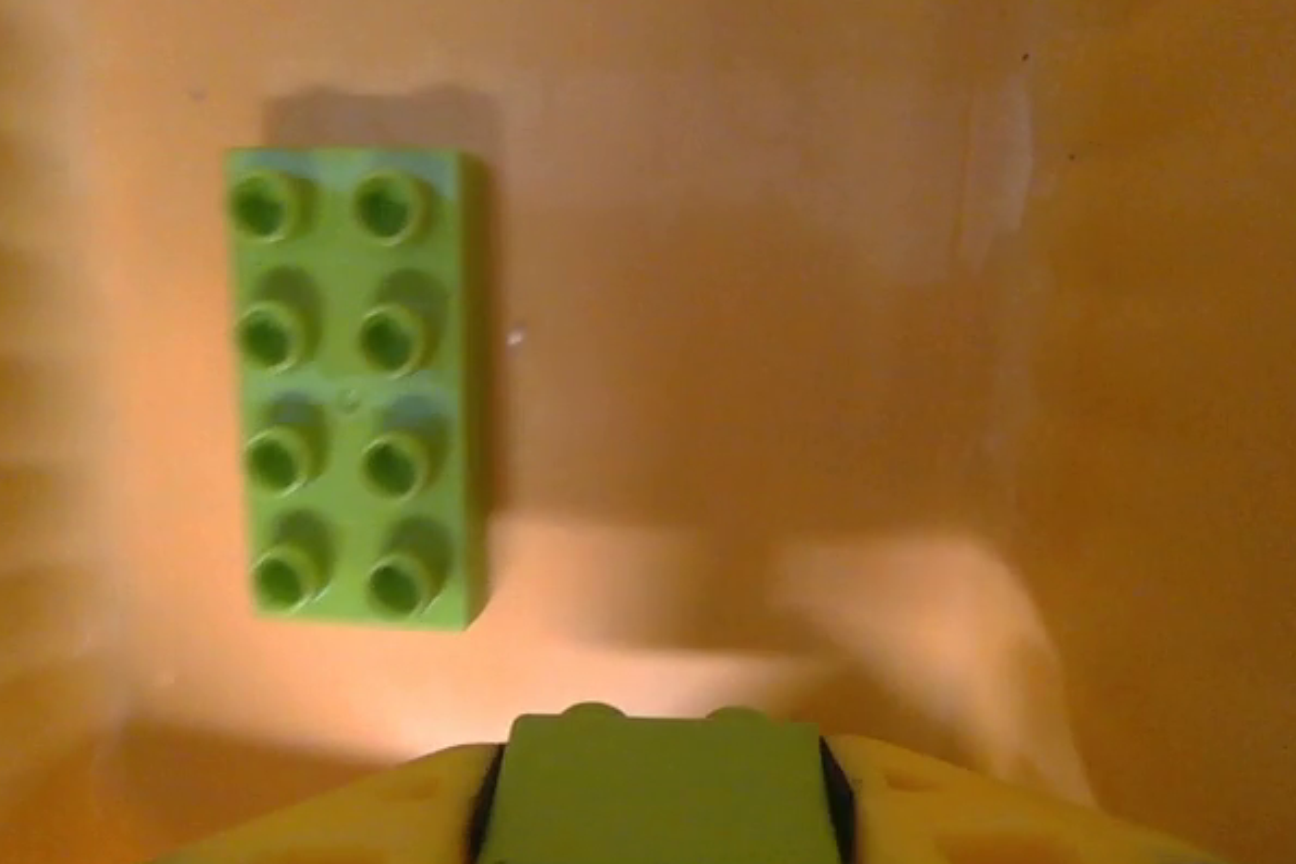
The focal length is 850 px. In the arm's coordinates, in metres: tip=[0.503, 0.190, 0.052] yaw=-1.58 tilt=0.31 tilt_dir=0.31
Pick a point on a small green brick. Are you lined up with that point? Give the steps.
Small green brick: pixel (656, 795)
Where the gripper would land: (661, 780)
Offset right in the picture: about 0.000 m
Offset up in the picture: about 0.004 m
Picture right, in the arm's axes = (cos(yaw), sin(yaw)) = (cos(-1.58), sin(-1.58)) = (-0.009, -1.000)
Picture up, in the arm's axes = (-sin(yaw), cos(yaw)) = (1.000, -0.009)
Move = offset right * picture right + offset up * picture up = 0.000 * (-0.009, -1.000) + 0.004 * (1.000, -0.009) = (0.004, 0.000) m
Target = tip + move = (0.503, 0.190) + (0.004, 0.000) = (0.507, 0.190) m
Length of the move = sqrt(0.004^2 + 0.000^2) = 0.004 m
Lined up (within 0.02 m)? 0.004 < 0.02, so yes
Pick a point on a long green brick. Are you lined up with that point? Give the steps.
Long green brick: pixel (358, 386)
Where the gripper would land: (661, 780)
Offset right in the picture: about -0.040 m
Offset up in the picture: about 0.043 m
Picture right, in the arm's axes = (cos(yaw), sin(yaw)) = (cos(-1.58), sin(-1.58)) = (-0.009, -1.000)
Picture up, in the arm's axes = (-sin(yaw), cos(yaw)) = (1.000, -0.009)
Move = offset right * picture right + offset up * picture up = -0.040 * (-0.009, -1.000) + 0.043 * (1.000, -0.009) = (0.043, 0.040) m
Target = tip + move = (0.503, 0.190) + (0.043, 0.040) = (0.546, 0.230) m
Length of the move = sqrt(0.043^2 + 0.040^2) = 0.059 m
Lined up (within 0.02 m)? 0.059 >= 0.02, so no
